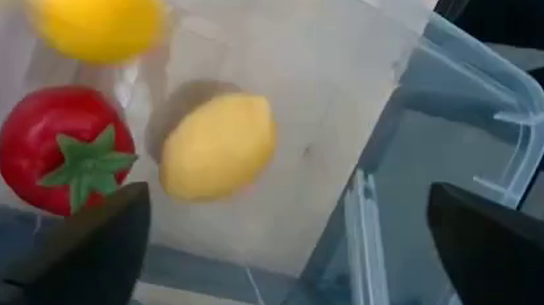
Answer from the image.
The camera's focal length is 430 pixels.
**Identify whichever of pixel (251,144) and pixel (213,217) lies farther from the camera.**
pixel (213,217)

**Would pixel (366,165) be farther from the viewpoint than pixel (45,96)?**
yes

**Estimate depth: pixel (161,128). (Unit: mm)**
294 mm

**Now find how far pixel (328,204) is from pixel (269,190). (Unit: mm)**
61 mm

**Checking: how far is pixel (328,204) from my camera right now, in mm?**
376 mm

